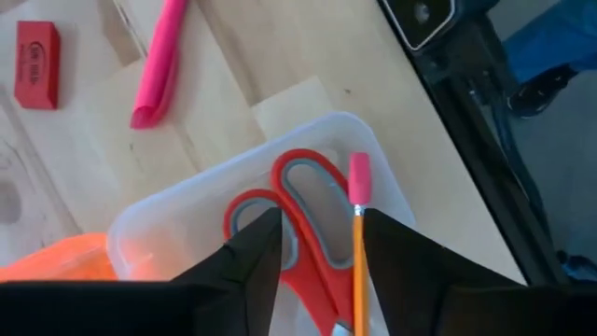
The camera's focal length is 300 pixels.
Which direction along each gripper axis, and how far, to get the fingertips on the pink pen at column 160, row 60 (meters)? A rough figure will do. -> In the end effector's own frame, reaching the pink pen at column 160, row 60 takes a move of 0.09 meters to the left, 0.06 meters up and 0.08 meters forward.
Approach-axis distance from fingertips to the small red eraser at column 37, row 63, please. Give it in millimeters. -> 83 millimeters more.
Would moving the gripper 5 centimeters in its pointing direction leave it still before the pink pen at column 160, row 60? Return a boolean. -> true
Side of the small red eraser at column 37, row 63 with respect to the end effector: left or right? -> Left, judging by the image.
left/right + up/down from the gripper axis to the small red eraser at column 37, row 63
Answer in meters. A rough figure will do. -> Go 0.16 meters to the left and 0.06 meters up.
